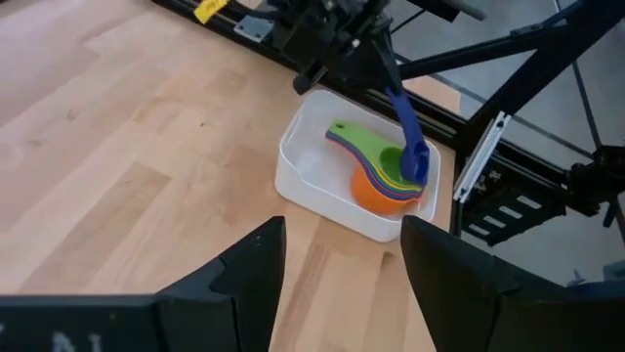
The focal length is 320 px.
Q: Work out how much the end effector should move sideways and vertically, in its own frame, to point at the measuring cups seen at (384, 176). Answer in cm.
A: 7.3 centimetres to the right, 7.4 centimetres down
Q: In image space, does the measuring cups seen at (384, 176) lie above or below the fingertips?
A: above
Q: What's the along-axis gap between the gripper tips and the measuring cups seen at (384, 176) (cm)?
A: 26.8 centimetres
